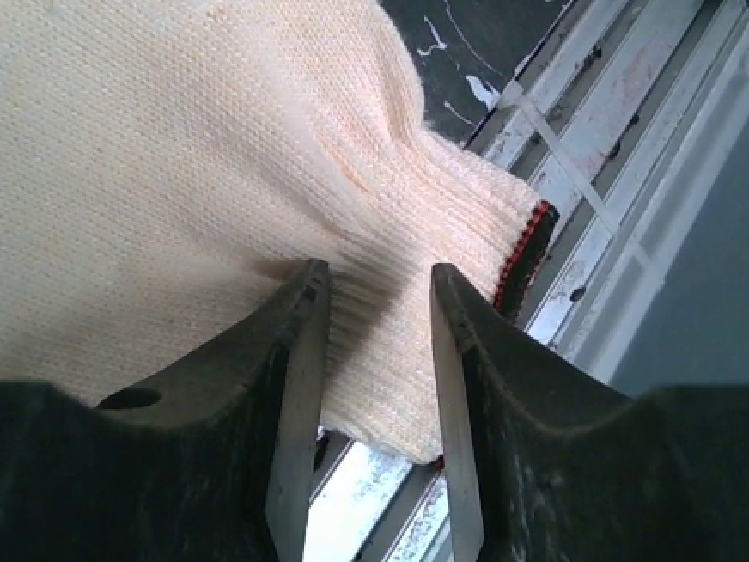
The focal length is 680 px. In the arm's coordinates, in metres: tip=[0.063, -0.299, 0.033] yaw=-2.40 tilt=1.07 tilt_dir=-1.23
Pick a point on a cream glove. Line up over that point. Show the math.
Cream glove: pixel (103, 85)
Spot straight below the gripper: (355, 275)
Error right in the picture ~ -0.057 m
Error up in the picture ~ 0.039 m
Picture right, in the arm's axes = (cos(yaw), sin(yaw)) = (cos(-2.40), sin(-2.40)) = (-0.737, -0.675)
Picture up, in the arm's axes = (-sin(yaw), cos(yaw)) = (0.675, -0.737)
Move = error right * picture right + error up * picture up = -0.057 * (-0.737, -0.675) + 0.039 * (0.675, -0.737) = (0.068, 0.010) m
Target = tip + move = (0.063, -0.299) + (0.068, 0.010) = (0.131, -0.289) m
Length of the move = sqrt(0.068**2 + 0.010**2) = 0.069 m
Lined up to begin with (within 0.02 m)? 0.069 >= 0.02, so no
